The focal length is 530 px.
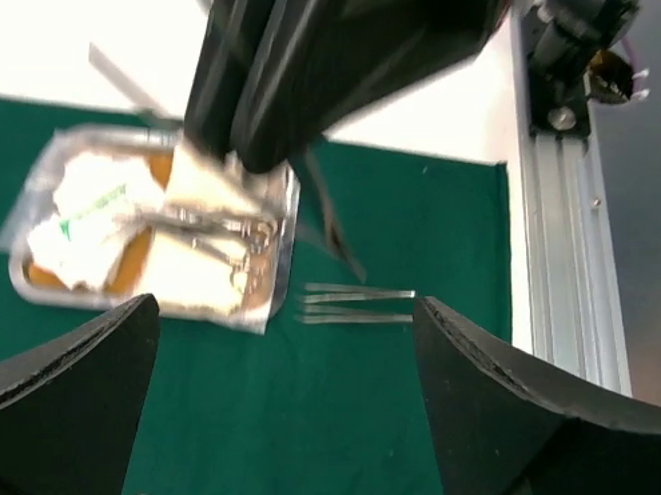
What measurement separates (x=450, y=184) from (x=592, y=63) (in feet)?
0.835

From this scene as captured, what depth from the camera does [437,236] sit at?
0.527 meters

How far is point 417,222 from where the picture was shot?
53.2 cm

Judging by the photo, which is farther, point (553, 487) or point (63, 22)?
point (63, 22)

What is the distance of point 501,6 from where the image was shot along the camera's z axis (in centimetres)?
13.5

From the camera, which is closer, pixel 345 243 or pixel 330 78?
pixel 330 78

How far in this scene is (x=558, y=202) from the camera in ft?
1.851

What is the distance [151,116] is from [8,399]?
20.63 inches

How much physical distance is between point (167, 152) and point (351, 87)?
457 millimetres

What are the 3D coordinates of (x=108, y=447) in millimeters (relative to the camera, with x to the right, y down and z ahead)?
(-48, 43, 110)

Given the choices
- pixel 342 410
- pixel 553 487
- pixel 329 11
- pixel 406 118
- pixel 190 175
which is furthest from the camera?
pixel 406 118

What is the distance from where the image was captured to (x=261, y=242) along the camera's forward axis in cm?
50.0

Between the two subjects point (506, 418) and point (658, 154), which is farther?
point (658, 154)

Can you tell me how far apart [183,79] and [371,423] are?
1.372 ft

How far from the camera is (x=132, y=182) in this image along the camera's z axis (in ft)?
1.656

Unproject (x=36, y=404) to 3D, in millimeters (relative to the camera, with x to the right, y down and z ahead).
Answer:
(-46, 25, 80)

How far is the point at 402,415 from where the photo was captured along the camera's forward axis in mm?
453

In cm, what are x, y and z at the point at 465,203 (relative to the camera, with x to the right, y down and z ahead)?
(13.8, -4.5, 54.6)

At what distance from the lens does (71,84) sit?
571 millimetres

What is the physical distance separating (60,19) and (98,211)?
293 millimetres

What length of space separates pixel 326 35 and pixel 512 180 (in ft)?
1.669

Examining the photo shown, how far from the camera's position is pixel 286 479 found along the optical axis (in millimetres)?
423

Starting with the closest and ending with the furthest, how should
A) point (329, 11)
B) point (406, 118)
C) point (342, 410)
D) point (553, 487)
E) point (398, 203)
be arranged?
point (553, 487) < point (329, 11) < point (342, 410) < point (398, 203) < point (406, 118)
